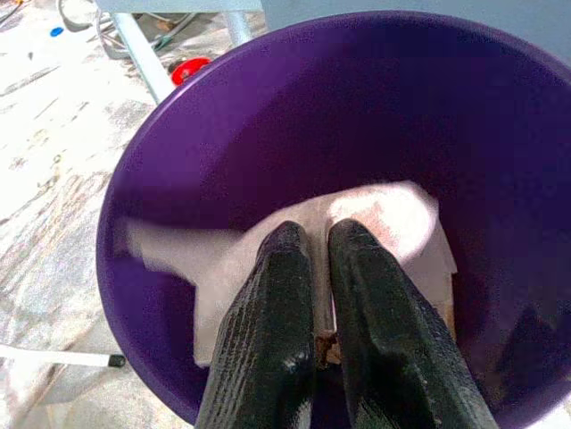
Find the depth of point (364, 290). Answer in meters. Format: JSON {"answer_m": 0.066}
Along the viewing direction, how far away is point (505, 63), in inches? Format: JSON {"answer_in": 8.6}
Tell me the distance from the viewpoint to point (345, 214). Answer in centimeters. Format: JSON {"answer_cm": 11.1}
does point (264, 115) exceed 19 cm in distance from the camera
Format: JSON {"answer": true}
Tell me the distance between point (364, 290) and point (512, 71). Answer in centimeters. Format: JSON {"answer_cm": 21.6}
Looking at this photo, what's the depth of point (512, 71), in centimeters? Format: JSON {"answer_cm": 21.6}
